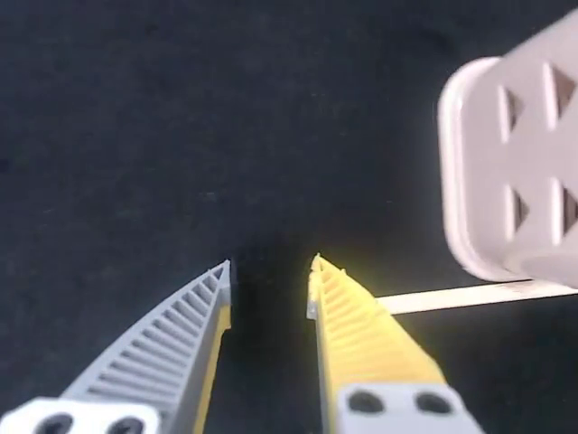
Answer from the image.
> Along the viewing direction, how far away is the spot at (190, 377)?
approx. 83 millimeters
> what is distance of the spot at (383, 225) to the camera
approx. 131 millimeters
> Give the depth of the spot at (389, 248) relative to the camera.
approx. 131 millimeters
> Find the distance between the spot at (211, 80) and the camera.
approx. 126 millimeters
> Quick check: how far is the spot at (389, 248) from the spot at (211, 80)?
approx. 76 millimeters
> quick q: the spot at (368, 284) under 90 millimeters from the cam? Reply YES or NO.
NO
